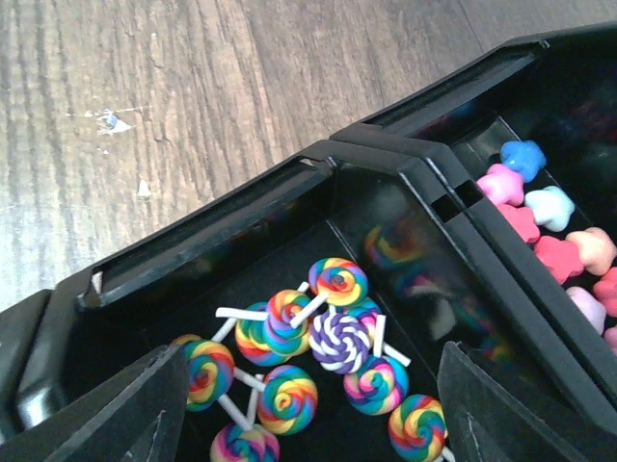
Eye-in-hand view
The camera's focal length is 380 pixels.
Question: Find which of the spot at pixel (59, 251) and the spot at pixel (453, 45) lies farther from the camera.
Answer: spot at pixel (453, 45)

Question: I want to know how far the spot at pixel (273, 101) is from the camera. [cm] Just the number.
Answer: 20.4

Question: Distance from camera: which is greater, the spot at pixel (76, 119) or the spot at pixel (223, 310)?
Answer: spot at pixel (76, 119)

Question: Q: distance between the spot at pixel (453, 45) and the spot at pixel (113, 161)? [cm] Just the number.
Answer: 20.7

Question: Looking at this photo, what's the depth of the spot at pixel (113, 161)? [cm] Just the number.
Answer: 18.4

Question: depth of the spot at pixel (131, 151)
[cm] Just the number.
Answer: 18.6

